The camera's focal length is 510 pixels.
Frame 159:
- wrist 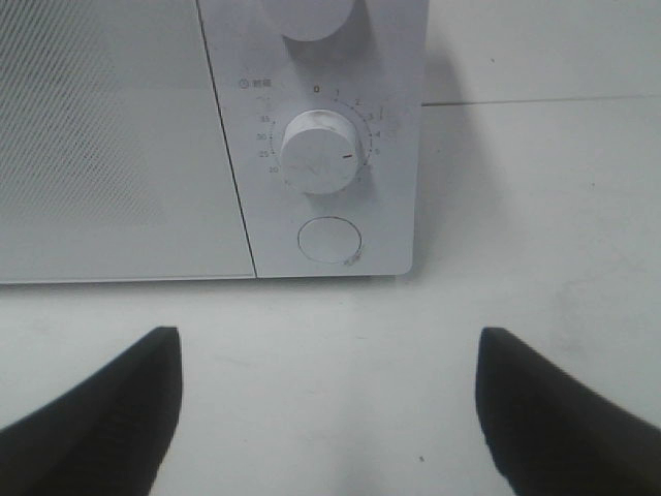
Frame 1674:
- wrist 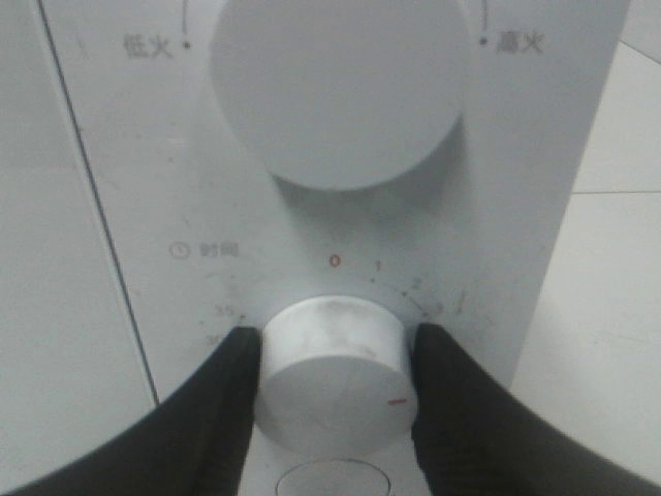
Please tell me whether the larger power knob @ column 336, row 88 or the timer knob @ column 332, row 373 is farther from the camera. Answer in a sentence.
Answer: My answer is the timer knob.
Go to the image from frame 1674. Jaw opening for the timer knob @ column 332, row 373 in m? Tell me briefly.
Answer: 0.032 m wide.
